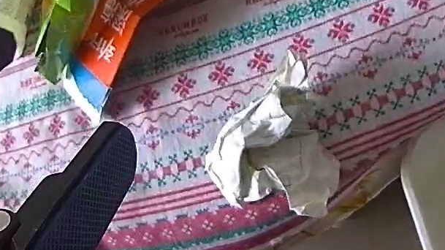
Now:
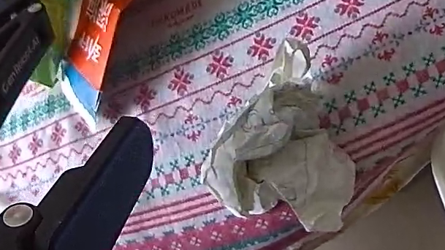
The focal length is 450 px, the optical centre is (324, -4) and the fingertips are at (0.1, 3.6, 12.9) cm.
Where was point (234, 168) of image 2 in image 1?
[240, 154]
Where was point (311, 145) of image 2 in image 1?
[305, 142]
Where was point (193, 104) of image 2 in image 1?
[194, 106]
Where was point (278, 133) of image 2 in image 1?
[281, 126]
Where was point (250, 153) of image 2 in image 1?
[255, 142]
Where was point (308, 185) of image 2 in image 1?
[301, 175]
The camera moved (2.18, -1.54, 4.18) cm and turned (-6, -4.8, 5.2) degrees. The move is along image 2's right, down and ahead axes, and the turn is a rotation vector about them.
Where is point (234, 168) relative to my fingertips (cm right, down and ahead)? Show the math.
Match in image 1: (240, 154)
Lens distortion: significant, but it mostly cancels in the depth
Without the rotation = (240, 154) rotated by (6, 4.8, -5.2) degrees = (292, 106)
Shift in y = 106 - 168 = -62 px
Pixels from centre = 106 - (-4) = 110 px
Depth = (focal length · move down - pixels from centre · move ahead) / shift = (450 · (-1.54) - 110 · 4.18) / (-62) = (-693 - 459.8) / (-62) = -1152.8 / (-62) = 18.6 cm
Right of the camera ≈ -4.0 cm
Down from the camera ≈ 7.6 cm
Offset = (right, down, depth) - fingertips = (-4.0, 7.6, 18.6) - (0.1, 3.6, 12.9) = (-4.1, 4.0, 5.7) cm
Would closing now pinch that exact spot? no
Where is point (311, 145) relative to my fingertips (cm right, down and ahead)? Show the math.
Match in image 1: (305, 142)
Lens distortion: small
Without the rotation = (305, 142) rotated by (6, 4.8, -5.2) degrees = (354, 91)
Shift in y = 91 - 145 = -54 px
Pixels from centre = 91 - (-4) = 95 px
Depth = (focal length · move down - pixels from centre · move ahead) / shift = (450 · (-1.54) - 95 · 4.18) / (-54) = (-693 - 397.1) / (-54) = -1090.1 / (-54) = 20.2 cm
Right of the camera ≈ -0.6 cm
Down from the camera ≈ 7.0 cm
Offset = (right, down, depth) - fingertips = (-0.6, 7.0, 20.2) - (0.1, 3.6, 12.9) = (-0.7, 3.4, 7.3) cm
Would closing now pinch that exact spot? no
